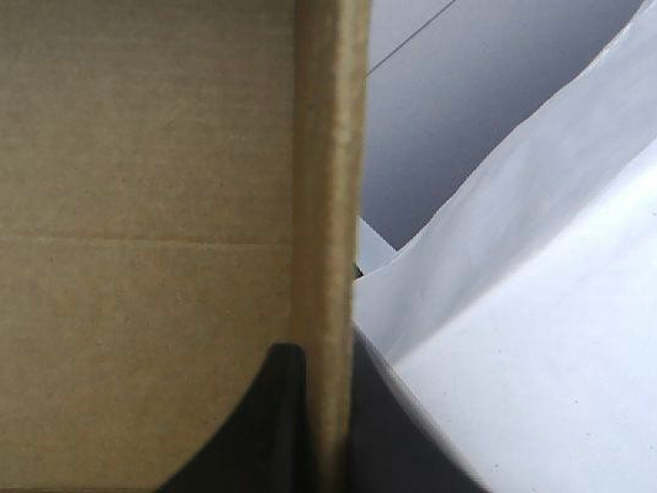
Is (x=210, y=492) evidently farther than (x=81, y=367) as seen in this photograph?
No

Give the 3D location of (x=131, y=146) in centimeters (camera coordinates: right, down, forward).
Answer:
(-5.6, -2.9, 17.1)

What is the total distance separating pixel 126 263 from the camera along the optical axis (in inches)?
6.97

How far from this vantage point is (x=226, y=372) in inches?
7.29

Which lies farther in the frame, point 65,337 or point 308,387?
point 65,337

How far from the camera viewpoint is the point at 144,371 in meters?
0.182

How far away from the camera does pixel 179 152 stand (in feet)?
0.569

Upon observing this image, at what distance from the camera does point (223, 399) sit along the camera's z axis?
18.7 centimetres

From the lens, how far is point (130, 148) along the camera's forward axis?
172 millimetres

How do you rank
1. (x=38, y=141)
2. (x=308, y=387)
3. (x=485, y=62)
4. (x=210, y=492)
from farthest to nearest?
(x=485, y=62), (x=38, y=141), (x=308, y=387), (x=210, y=492)

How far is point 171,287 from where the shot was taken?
180mm

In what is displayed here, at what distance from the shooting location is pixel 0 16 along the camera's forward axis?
0.164 meters

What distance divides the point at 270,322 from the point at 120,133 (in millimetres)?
70

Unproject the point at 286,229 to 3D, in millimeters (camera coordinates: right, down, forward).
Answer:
(-12, -5, 180)

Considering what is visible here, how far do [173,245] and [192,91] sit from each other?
4.5 centimetres

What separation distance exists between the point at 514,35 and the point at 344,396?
2.118 ft

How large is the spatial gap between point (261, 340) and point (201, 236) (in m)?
0.037

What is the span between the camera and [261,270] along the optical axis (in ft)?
0.595

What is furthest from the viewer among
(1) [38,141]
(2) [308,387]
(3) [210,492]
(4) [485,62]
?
(4) [485,62]

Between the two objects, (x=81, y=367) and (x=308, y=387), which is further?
(x=81, y=367)

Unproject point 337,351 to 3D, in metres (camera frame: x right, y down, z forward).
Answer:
(0.001, 0.015, 0.089)

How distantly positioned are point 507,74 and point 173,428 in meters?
0.581

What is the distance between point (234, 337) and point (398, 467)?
112 millimetres
